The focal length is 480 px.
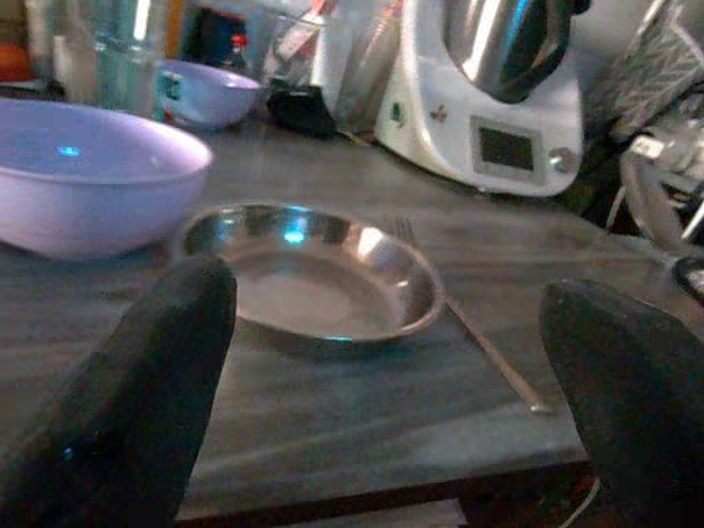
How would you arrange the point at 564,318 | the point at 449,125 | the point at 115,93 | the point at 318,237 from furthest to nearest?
the point at 449,125, the point at 115,93, the point at 318,237, the point at 564,318

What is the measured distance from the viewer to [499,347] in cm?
29.5

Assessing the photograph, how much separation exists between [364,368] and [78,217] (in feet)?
0.504

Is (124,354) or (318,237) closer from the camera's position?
(124,354)

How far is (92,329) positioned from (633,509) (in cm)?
22.6

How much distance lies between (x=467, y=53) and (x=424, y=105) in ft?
0.383

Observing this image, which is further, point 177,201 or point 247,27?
point 247,27

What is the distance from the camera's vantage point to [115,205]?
219mm

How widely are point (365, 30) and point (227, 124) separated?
29.0cm

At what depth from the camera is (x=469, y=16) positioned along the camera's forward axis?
25.11 inches

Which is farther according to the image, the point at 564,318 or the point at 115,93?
the point at 115,93

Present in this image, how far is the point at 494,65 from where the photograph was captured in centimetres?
63.1

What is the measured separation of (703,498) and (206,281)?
0.081 meters

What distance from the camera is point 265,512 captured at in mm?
171

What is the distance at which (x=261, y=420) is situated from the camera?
0.202 m

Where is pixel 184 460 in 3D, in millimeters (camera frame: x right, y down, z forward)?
(-26, 31, 75)

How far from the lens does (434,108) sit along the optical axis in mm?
595

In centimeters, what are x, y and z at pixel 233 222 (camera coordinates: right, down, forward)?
(-7.5, -2.7, 30.2)

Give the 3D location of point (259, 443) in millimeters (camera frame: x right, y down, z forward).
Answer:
(-37, 73, 192)

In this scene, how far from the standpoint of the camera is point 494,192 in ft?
2.076

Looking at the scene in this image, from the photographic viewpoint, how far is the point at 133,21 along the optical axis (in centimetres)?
39.6

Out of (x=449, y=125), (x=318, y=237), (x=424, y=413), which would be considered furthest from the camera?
(x=449, y=125)

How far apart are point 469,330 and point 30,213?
245 mm
